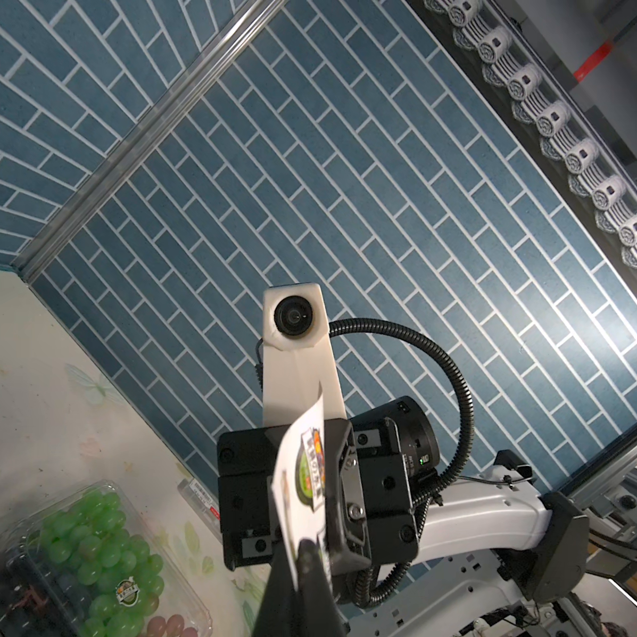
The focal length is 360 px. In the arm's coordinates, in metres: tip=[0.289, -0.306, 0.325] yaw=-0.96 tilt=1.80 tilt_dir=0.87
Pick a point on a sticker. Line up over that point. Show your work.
Sticker: at (128, 590)
Where the gripper would land: below the picture
Gap right in the picture ≈ 0.029 m
Gap up in the picture ≈ 0.190 m
Picture right, in the arm's axes = (cos(yaw), sin(yaw)) = (cos(-0.96), sin(-0.96)) = (0.574, -0.819)
Picture up, in the arm's axes = (-sin(yaw), cos(yaw)) = (0.819, 0.574)
Move = gap right × picture right + gap up × picture up = 0.029 × (0.574, -0.819) + 0.190 × (0.819, 0.574) = (0.172, 0.085) m
New position = tip + move = (0.289, -0.306) + (0.172, 0.085) = (0.461, -0.221) m
Distance to move = √(0.172² + 0.085²) = 0.192 m
Lined up before moving (within 0.02 m)? 0.192 ≥ 0.02, so no
